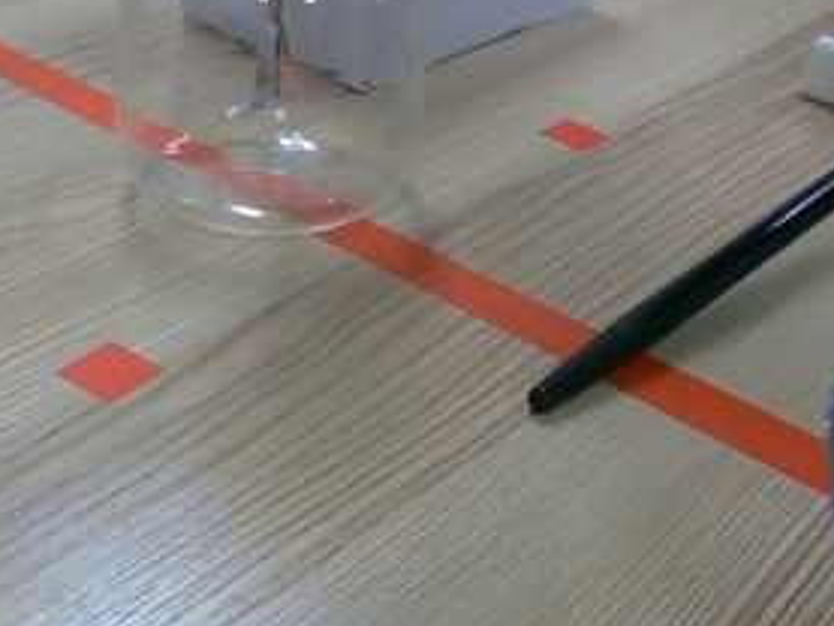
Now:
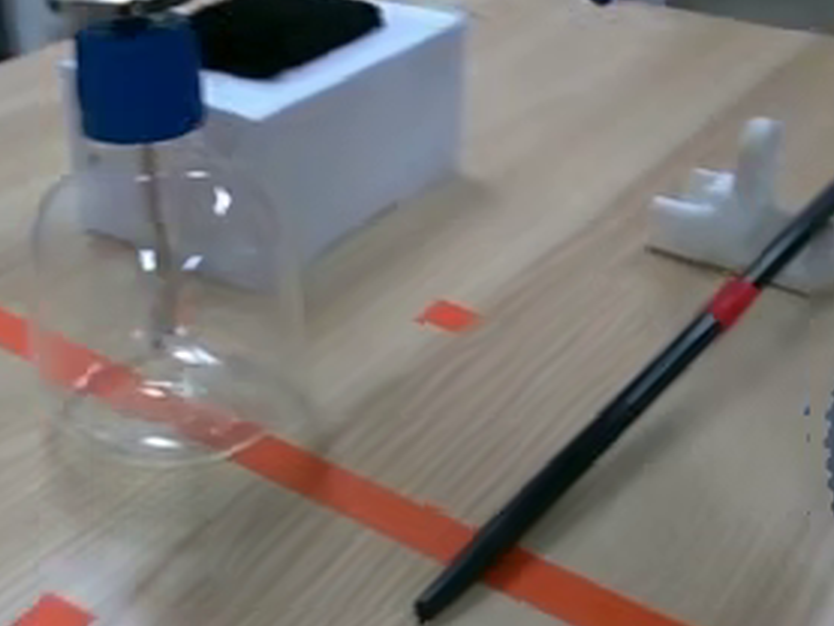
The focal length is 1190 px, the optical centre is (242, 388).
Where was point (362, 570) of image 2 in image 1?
[470, 357]
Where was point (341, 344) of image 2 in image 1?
[455, 148]
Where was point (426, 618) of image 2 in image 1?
[540, 410]
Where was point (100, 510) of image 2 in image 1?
[176, 271]
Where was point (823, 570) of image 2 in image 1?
out of view
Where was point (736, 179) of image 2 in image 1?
out of view
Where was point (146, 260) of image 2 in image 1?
out of view
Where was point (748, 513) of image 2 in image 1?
out of view
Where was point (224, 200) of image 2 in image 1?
out of view
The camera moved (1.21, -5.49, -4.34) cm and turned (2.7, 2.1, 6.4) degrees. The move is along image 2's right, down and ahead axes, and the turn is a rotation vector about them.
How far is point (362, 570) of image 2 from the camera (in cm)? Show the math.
Match in image 1: (470, 357)
Lens distortion: small
Without the rotation = (470, 357) rotated by (-2.7, -2.1, -6.4) degrees = (423, 390)
Parallax in y = 390 - 570 = -180 px
Pixels from centre = 390 - 388 = 2 px
Depth = (focal length * move down - pixels from centre * move ahead) / parallax = (1190 * (-5.49) - 2 * (-4.34)) / (-180) = (-6533.1 - (-8.68)) / (-180) = -6524.42 / (-180) = 36.2 cm
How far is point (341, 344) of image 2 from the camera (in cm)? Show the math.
Match in image 1: (455, 148)
Lens distortion: small
Without the rotation = (455, 148) rotated by (-2.7, -2.1, -6.4) degrees = (384, 187)
Parallax in y = 187 - 344 = -157 px
Pixels from centre = 187 - 388 = -201 px
Depth = (focal length * move down - pixels from centre * move ahead) / parallax = (1190 * (-5.49) - (-201) * (-4.34)) / (-157) = (-6533.1 - 872.34) / (-157) = -7405.44 / (-157) = 47.2 cm
